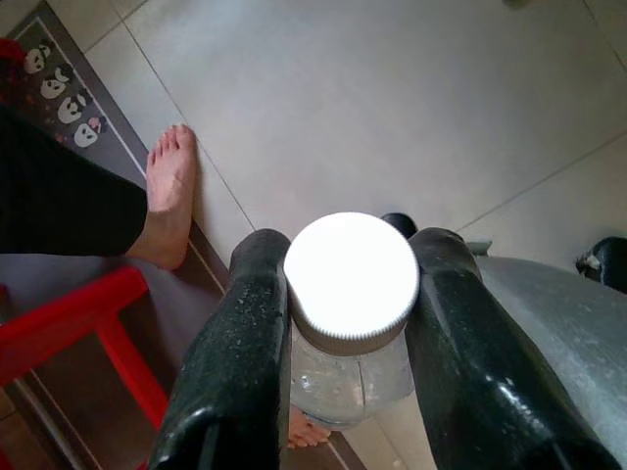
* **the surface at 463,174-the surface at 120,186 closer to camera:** The surface at 120,186.
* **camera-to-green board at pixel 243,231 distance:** Not in the image.
